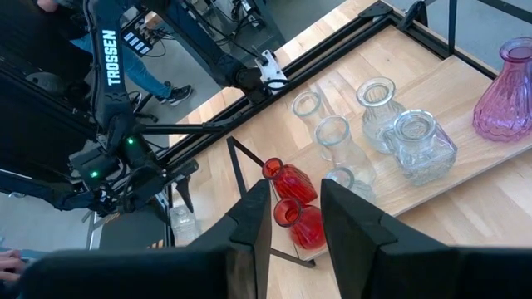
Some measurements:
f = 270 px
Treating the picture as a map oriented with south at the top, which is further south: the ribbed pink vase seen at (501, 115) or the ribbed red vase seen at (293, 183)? the ribbed pink vase
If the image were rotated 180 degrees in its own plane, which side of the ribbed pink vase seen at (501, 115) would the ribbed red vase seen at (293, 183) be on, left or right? right
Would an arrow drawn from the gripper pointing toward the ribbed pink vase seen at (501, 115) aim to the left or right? right
